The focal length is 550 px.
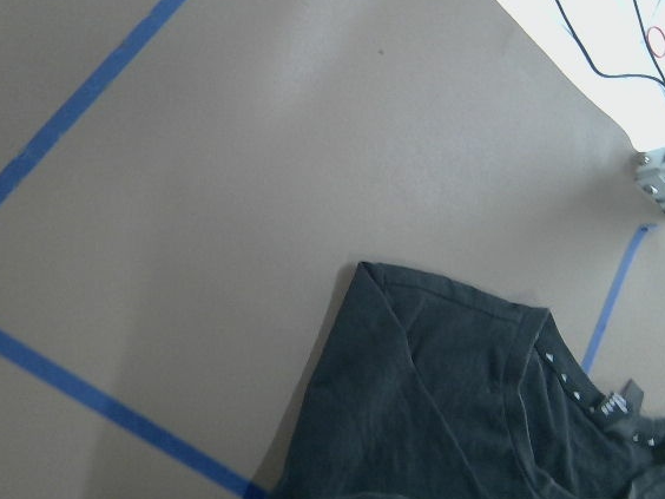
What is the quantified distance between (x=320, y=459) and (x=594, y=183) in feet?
1.065

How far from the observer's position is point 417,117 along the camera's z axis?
15.53 inches

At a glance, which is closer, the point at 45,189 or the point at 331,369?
the point at 45,189

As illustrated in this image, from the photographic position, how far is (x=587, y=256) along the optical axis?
1.488ft

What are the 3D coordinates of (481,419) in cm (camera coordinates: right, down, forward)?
(10.5, 11.9, 38.4)

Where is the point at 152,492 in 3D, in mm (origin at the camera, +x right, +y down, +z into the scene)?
(-95, 129, 289)

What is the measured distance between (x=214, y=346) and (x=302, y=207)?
0.101 meters

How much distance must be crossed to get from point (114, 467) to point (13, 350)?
0.257 feet

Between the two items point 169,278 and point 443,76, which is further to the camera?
point 443,76

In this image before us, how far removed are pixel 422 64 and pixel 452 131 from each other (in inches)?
2.09

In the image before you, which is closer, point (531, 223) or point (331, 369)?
point (331, 369)

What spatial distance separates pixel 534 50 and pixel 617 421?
310 mm

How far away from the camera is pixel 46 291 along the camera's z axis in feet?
0.915

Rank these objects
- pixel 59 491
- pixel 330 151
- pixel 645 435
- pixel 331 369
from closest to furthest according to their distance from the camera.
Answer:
pixel 59 491 → pixel 331 369 → pixel 330 151 → pixel 645 435

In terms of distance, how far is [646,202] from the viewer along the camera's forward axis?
491mm

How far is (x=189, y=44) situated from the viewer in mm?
327

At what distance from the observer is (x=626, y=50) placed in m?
0.680

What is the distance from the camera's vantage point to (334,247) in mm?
353

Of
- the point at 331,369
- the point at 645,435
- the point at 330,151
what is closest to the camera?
the point at 331,369

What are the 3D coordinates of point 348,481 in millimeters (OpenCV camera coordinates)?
(10, 142, 335)

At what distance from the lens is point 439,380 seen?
37.3 centimetres

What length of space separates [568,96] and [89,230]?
0.391 metres

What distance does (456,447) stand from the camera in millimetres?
372
